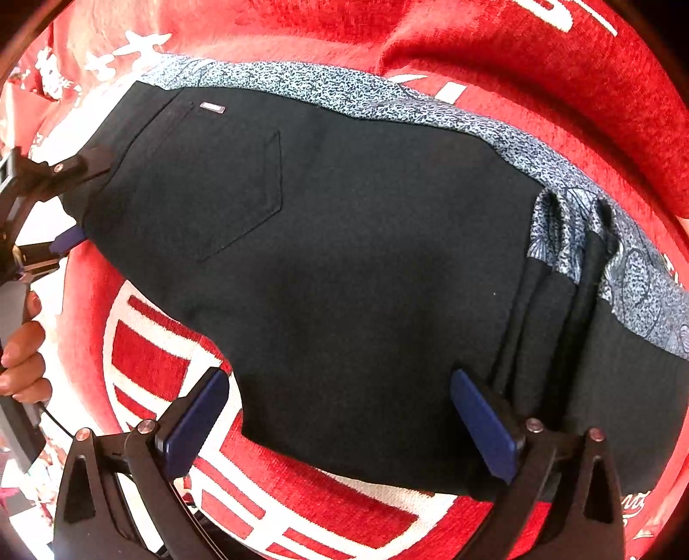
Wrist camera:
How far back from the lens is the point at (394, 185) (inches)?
5.0 in
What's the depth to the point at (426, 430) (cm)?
10.0 cm
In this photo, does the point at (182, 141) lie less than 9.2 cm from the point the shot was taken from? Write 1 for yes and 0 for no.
0
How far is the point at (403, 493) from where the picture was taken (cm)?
10.4 cm
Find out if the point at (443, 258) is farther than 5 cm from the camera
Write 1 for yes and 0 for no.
1
